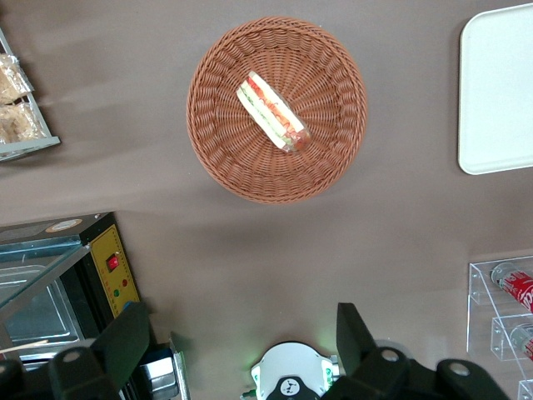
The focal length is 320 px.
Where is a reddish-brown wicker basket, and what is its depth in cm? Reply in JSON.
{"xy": [216, 150], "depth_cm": 57.4}
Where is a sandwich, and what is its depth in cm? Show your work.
Location: (272, 112)
Edge pixels: (258, 125), (284, 102)
Size in pixels = sqrt((284 - 258)**2 + (125 - 102)**2) = 35 px
Real size ~ 4.9 cm
Distance = focal length * real size / size in pixels = 320 * 4.9 / 35 = 44.8 cm
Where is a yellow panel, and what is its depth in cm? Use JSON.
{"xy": [113, 267], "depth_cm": 61.8}
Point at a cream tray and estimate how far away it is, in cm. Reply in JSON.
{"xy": [498, 92], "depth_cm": 55.0}
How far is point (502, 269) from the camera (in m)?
0.641
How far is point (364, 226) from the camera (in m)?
0.637
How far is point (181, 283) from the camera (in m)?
0.693
